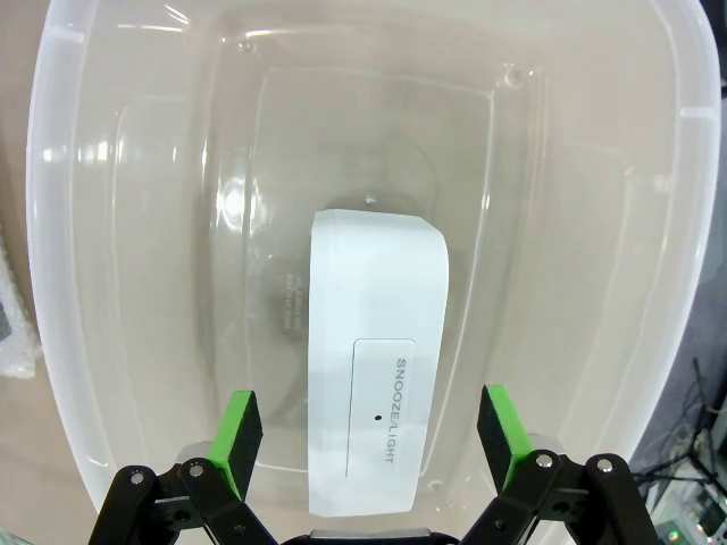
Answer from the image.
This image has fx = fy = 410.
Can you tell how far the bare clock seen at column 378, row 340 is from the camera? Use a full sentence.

Seen from the camera, the bare clock seen at column 378, row 340 lies at a depth of 0.141 metres.

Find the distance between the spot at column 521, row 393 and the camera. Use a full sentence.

Measured from the camera, the spot at column 521, row 393 is 0.230 metres away.

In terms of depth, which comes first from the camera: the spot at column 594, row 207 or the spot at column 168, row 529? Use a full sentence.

Out of the spot at column 594, row 207 and the spot at column 168, row 529, closest to the camera is the spot at column 168, row 529.

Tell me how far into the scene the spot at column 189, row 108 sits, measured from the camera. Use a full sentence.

The spot at column 189, row 108 is at a depth of 0.180 metres.

